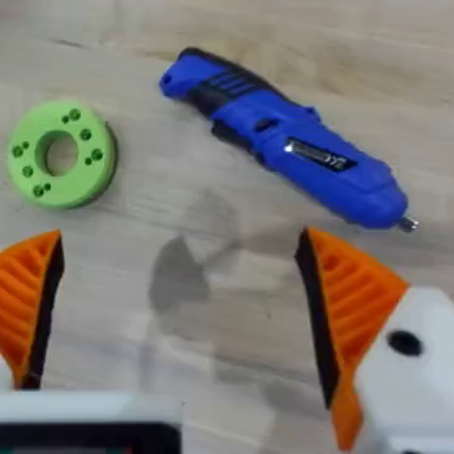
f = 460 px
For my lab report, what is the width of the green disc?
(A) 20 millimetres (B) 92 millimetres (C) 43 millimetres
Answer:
(B) 92 millimetres
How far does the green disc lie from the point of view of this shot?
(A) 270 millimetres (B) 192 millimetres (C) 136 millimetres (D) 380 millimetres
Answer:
(D) 380 millimetres
